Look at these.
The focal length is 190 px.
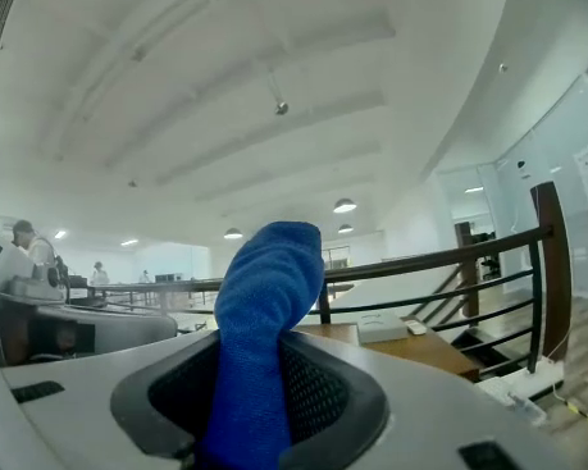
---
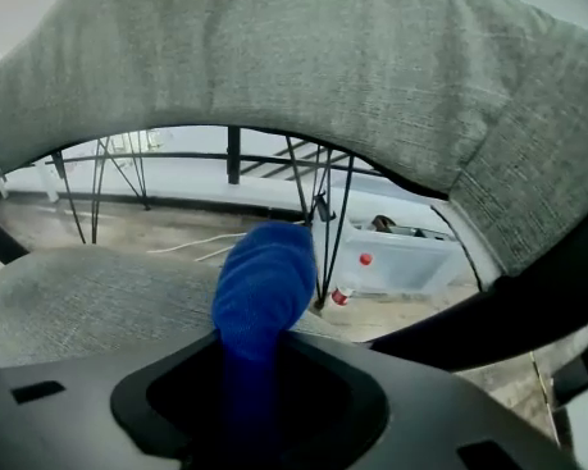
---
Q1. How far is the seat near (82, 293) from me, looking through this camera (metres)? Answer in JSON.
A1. {"value_m": 0.09}

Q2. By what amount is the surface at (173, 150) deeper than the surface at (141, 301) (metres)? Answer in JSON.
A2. {"value_m": 0.79}

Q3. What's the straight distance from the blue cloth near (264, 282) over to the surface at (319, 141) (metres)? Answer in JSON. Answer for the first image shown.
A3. {"value_m": 4.34}

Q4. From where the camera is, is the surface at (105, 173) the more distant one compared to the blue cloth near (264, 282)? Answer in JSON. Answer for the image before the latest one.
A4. {"value": true}

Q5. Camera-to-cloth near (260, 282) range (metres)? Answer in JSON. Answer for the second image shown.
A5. {"value_m": 0.10}

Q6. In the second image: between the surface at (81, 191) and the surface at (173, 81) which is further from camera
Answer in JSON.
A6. {"value": "surface at (81, 191)"}

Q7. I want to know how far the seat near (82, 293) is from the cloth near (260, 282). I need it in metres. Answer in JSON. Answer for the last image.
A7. {"value_m": 0.14}

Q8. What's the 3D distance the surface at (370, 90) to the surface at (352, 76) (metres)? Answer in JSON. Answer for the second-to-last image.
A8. {"value_m": 0.50}

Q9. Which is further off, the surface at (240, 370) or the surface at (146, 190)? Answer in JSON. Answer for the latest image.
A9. {"value": "surface at (146, 190)"}

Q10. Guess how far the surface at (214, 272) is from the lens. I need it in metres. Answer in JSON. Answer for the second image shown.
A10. {"value_m": 0.15}

